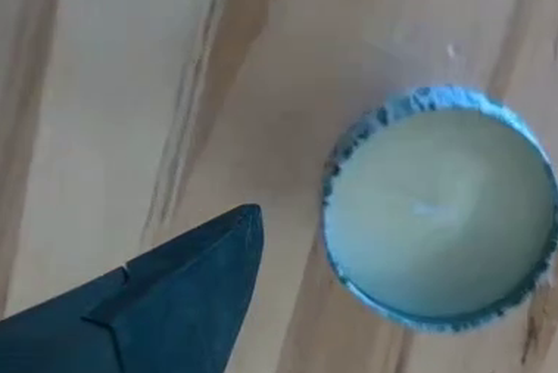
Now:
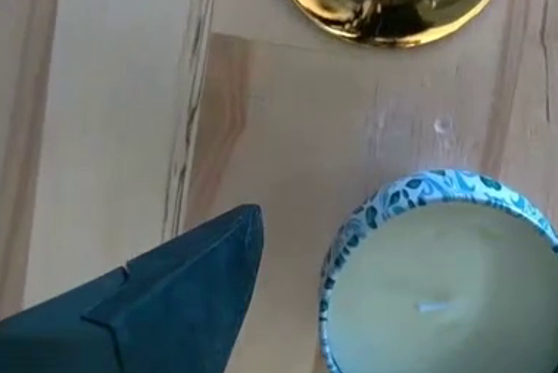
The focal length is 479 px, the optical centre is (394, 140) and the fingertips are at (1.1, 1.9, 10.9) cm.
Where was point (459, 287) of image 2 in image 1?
[452, 194]
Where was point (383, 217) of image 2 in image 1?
[394, 117]
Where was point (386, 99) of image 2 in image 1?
[405, 16]
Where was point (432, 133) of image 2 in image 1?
[444, 54]
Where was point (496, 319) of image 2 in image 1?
[480, 225]
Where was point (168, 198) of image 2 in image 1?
[182, 89]
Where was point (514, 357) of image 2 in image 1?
[494, 260]
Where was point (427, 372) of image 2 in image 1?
[414, 268]
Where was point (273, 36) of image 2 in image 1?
out of view
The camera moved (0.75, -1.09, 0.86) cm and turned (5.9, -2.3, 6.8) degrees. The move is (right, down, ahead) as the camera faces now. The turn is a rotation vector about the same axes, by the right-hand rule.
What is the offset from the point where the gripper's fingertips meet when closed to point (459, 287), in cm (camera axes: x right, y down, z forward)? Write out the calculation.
Same point in image 1: (452, 194)
Lens distortion: small
Without the rotation = (452, 194) rotated by (-5.9, 2.3, -6.8) degrees = (482, 236)
Parallax in y = 236 - 287 = -51 px
Pixels from centre = 236 - 140 = 96 px
Depth = (focal length * move down - pixels from centre * move ahead) / parallax = (479 * (-1.09) - 96 * 0.86) / (-51) = (-522.11 - 82.56) / (-51) = -604.67 / (-51) = 11.9 cm
Right of the camera = (x - centre x) * depth / focal length = (459 - 394) * 11.9 / 479 = 1.6 cm
Down from the camera = (y - centre y) * depth / focal length = (287 - 140) * 11.9 / 479 = 3.7 cm
Offset = (right, down, depth) - fingertips = (1.6, 3.7, 11.9) - (1.1, 1.9, 10.9) = (0.5, 1.8, 1.0) cm
If I closed now, would that point be between the fingertips? no
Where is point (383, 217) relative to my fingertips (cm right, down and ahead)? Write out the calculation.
Same point in image 1: (394, 117)
Lens distortion: small
Without the rotation = (394, 117) rotated by (-5.9, 2.3, -6.8) degrees = (413, 165)
Parallax in y = 165 - 217 = -52 px
Pixels from centre = 165 - 140 = 25 px
Depth = (focal length * move down - pixels from centre * move ahead) / parallax = (479 * (-1.09) - 25 * 0.86) / (-52) = (-522.11 - 21.5) / (-52) = -543.61 / (-52) = 10.5 cm
Right of the camera = (x - centre x) * depth / focal length = (383 - 394) * 10.5 / 479 = -0.2 cm
Down from the camera = (y - centre y) * depth / focal length = (217 - 140) * 10.5 / 479 = 1.7 cm
Offset = (right, down, depth) - fingertips = (-0.2, 1.7, 10.5) - (1.1, 1.9, 10.9) = (-1.3, -0.2, -0.4) cm
If I closed now, would that point be between the fingertips? yes
